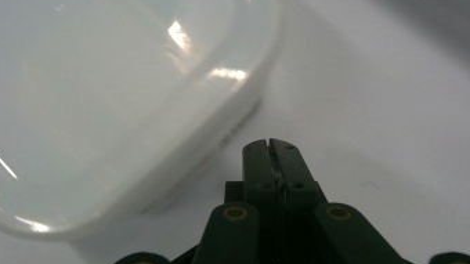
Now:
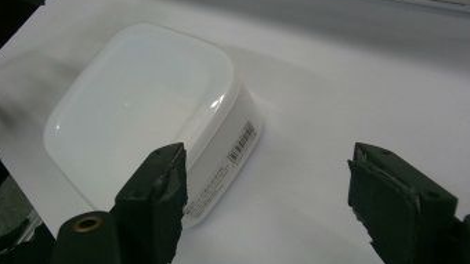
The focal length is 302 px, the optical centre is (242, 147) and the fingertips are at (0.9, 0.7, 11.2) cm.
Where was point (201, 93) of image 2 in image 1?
[212, 44]
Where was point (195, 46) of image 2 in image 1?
out of view
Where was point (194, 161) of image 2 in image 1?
[186, 153]
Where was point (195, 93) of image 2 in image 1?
[201, 39]
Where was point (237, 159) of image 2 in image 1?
[227, 143]
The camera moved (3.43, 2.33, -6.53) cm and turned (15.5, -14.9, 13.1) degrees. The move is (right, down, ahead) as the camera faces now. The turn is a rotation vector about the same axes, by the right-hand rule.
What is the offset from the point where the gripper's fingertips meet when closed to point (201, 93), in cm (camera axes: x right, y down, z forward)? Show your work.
In image 1: (212, 44)
Lens distortion: small
Corrected for the turn = (212, 44) rotated by (-15.5, 14.9, -13.1) degrees = (278, 129)
Disparity in x = 278 - 201 = 77 px
Pixels from centre = 278 - 242 = 36 px
Depth = (focal length · move right - pixels from centre · move ahead) / disparity = (302 · 3.43 - 36 · (-6.53)) / 77 = (1035.86 - (-235.08)) / 77 = 1270.94 / 77 = 16.5 cm
Right of the camera = (x - centre x) · depth / focal length = (201 - 242) · 16.5 / 302 = -2.2 cm
Down from the camera = (y - centre y) · depth / focal length = (93 - 147) · 16.5 / 302 = -3.0 cm
Offset = (right, down, depth) - fingertips = (-2.2, -3.0, 16.5) - (0.9, 0.7, 11.2) = (-3.1, -3.7, 5.3) cm
Between the fingers? no
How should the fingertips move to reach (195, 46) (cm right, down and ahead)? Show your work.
In image 1: out of view, so can't triangulate
Depth ≈ 17.7 cm
Right of the camera = (x - centre x) · depth / focal length = (195 - 242) · 17.7 / 302 = -2.8 cm
Down from the camera = (y - centre y) · depth / focal length = (46 - 147) · 17.7 / 302 = -5.9 cm
Offset = (right, down, depth) - fingertips = (-2.8, -5.9, 17.7) - (0.9, 0.7, 11.2) = (-3.7, -6.6, 6.5) cm
Between the fingers? no
